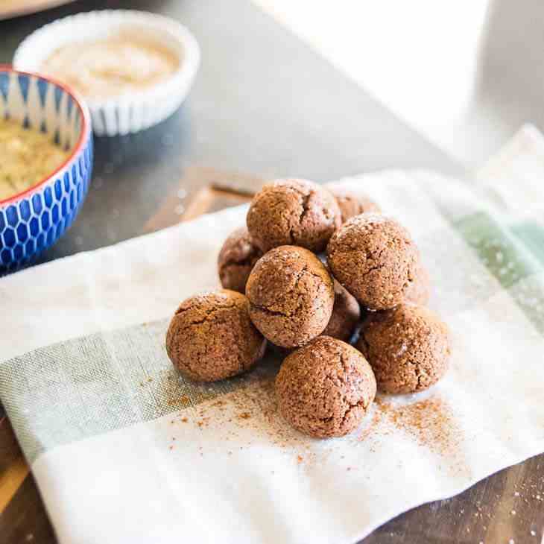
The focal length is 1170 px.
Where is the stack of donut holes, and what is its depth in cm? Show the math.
Position in the image: (316, 307)
Edges: (184, 300), (448, 336)
Size in the image = √((448 − 184)² + (336 − 300)²) = 266 px
Actual size ≈ 9.9 cm
Depth = focal length × actual size ÷ size in the image = 1170 × 9.9 ÷ 266 = 43.5 cm
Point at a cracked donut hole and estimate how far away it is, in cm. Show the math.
Position in the image: (325, 388)
Edges: (295, 428), (355, 349)
Size in the image = √((355 − 295)² + (428 − 349)²) = 99 px
Actual size ≈ 3.6 cm
Depth = focal length × actual size ÷ size in the image = 1170 × 3.6 ÷ 99 = 42.5 cm
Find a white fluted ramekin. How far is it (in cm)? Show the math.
Position in the image: (131, 102)
Edges: (27, 36), (189, 87)
Size in the image = √((189 − 27)² + (87 − 36)²) = 170 px
Actual size ≈ 8.7 cm
Depth = focal length × actual size ÷ size in the image = 1170 × 8.7 ÷ 170 = 59.9 cm
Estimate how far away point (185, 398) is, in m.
0.439
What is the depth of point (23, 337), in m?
0.453
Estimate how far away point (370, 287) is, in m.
0.429
